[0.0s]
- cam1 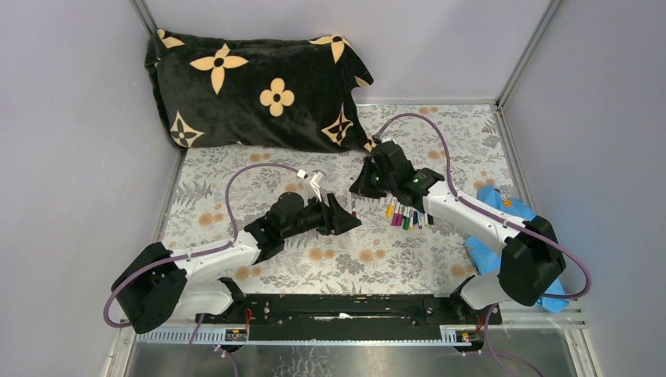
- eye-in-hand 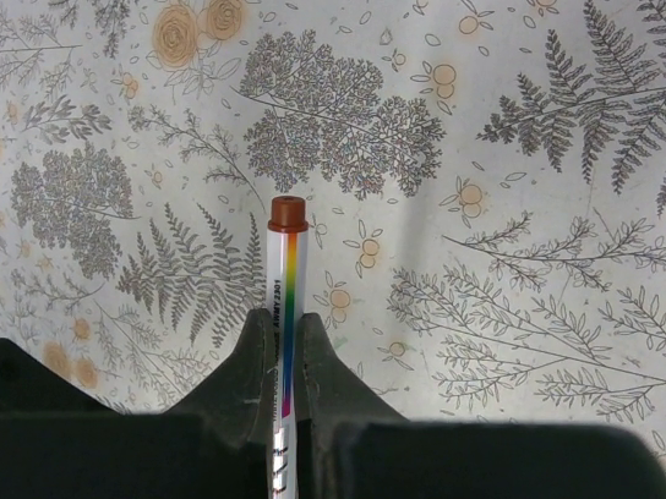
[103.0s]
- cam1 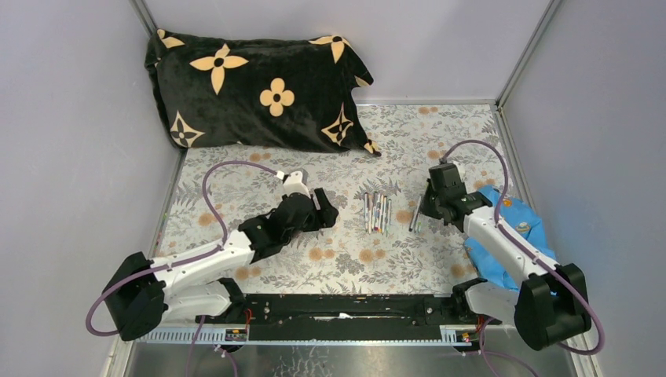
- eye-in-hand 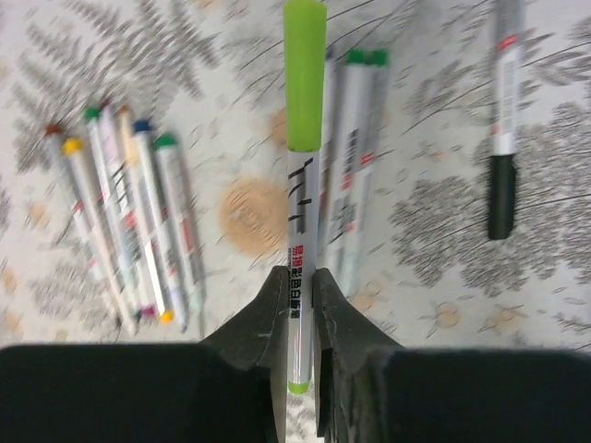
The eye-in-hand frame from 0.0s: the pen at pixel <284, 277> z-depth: 0.128 meters
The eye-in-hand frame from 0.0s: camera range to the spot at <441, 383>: 0.289 meters
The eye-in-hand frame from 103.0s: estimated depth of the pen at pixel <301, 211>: 0.128 meters
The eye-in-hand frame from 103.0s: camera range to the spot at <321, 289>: 0.114 meters
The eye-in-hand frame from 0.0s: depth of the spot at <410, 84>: 0.271 meters
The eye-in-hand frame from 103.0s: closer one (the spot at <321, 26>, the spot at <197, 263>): The spot at <321, 26>
